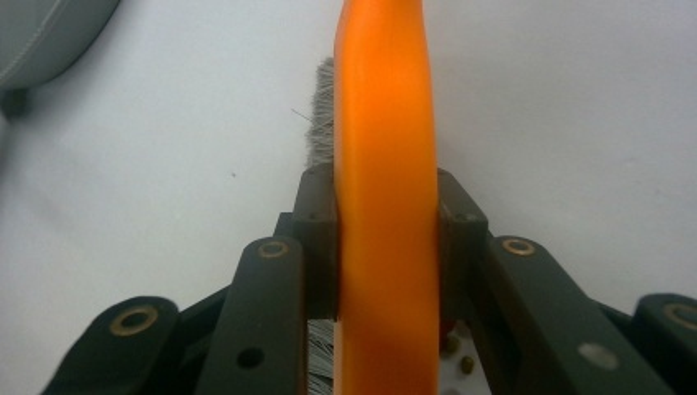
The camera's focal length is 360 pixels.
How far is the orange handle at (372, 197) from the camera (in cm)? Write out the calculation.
True size ≈ 2.1 cm
Edges: (337, 197), (436, 197)
Size in pixels = 436 − 337 = 99 px
Depth = focal length × true size ÷ size in pixels = 360 × 2.1 ÷ 99 = 7.6 cm
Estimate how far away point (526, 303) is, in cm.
5.6
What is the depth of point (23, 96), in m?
0.25
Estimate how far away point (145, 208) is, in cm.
18.4
